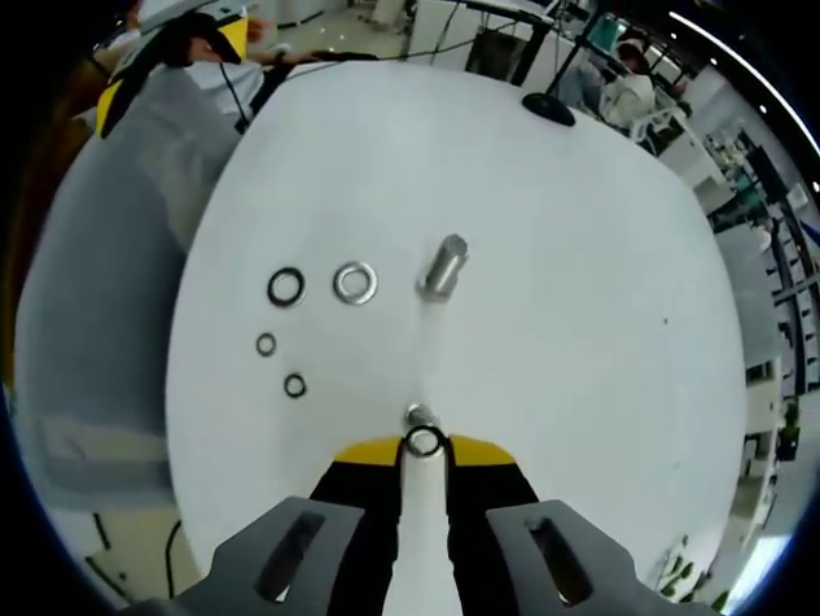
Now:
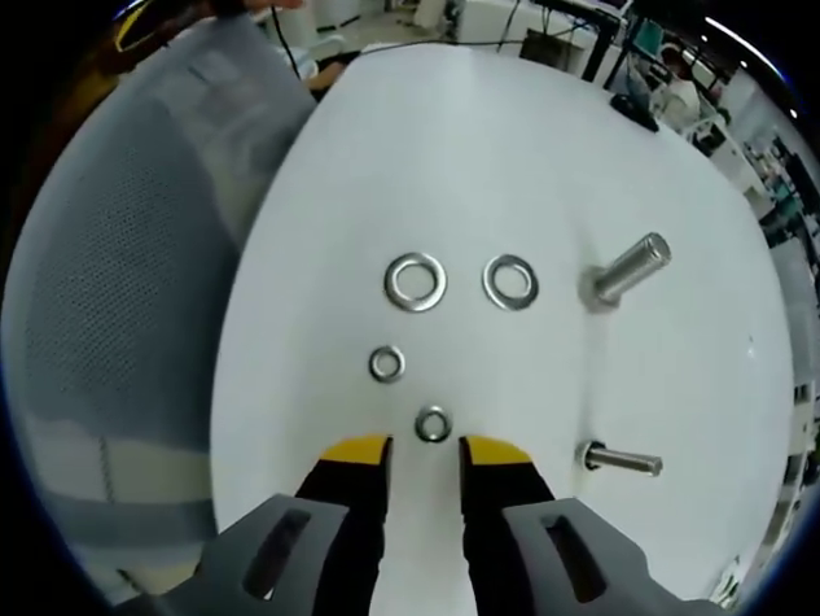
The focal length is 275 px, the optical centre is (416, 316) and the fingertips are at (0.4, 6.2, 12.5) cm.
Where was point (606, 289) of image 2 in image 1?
[436, 283]
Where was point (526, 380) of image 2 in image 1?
[361, 355]
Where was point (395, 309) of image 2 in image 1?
[274, 306]
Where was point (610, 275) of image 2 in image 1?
[433, 271]
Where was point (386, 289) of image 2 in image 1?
[269, 294]
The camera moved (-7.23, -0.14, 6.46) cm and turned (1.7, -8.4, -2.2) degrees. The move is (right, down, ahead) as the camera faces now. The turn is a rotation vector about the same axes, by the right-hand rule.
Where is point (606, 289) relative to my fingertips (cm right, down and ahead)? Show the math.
Same point in image 1: (436, 283)
Lens distortion: too large to triangulate
Depth by eye ≈ 13.7 cm
Right of the camera ≈ 11.5 cm
Down from the camera ≈ -1.6 cm
From the fingertips = (right, down, depth) - fingertips = (11.5, -1.6, 13.7) - (0.4, 6.2, 12.5) = (11.1, -7.8, 1.2) cm
Is that point where the fingertips would close? no
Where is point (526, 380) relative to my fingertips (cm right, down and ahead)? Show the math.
Same point in image 1: (361, 355)
Lens distortion: too large to triangulate
Depth by eye ≈ 13.9 cm
Right of the camera ≈ 6.0 cm
Down from the camera ≈ 3.5 cm
From the fingertips = (right, down, depth) - fingertips = (6.0, 3.5, 13.9) - (0.4, 6.2, 12.5) = (5.6, -2.7, 1.4) cm
Is that point where the fingertips would close? no
